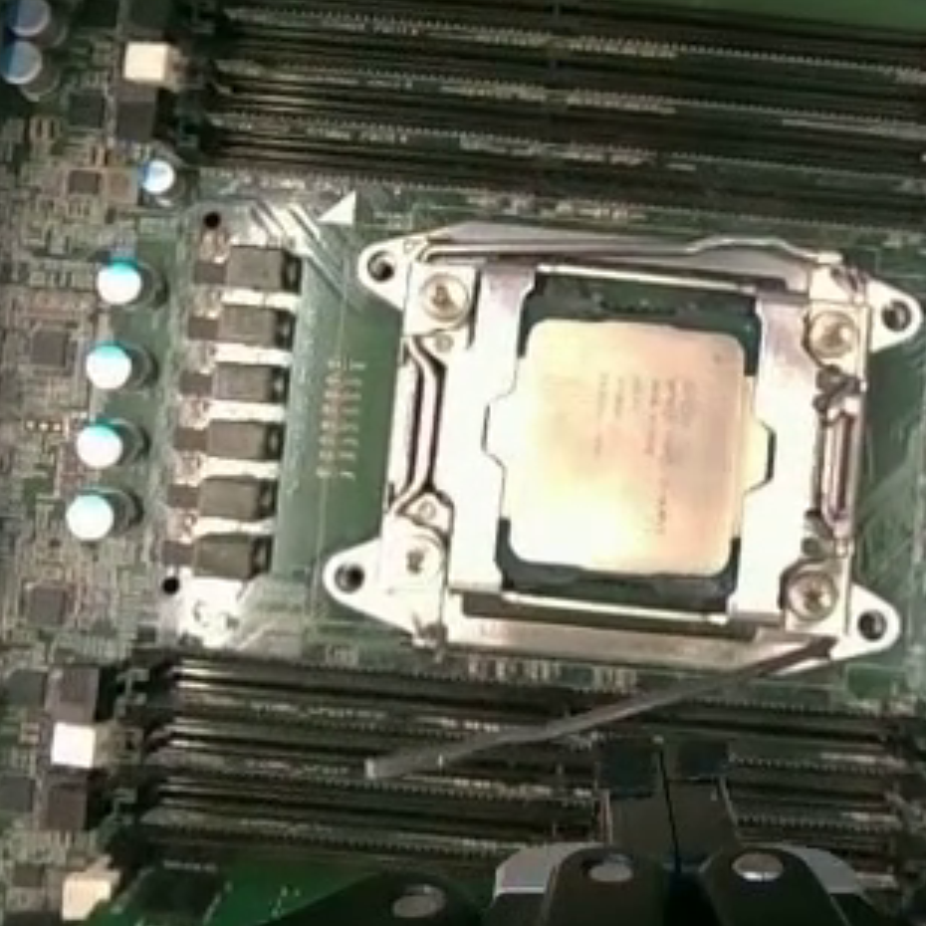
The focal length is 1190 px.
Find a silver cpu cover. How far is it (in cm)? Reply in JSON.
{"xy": [622, 485], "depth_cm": 20.6}
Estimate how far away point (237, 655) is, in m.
0.210
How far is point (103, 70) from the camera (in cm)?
21.8
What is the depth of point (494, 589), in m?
0.206
